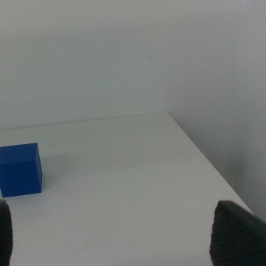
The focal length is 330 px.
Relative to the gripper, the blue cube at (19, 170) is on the left.
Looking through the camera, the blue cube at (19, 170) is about 43.3 cm away.
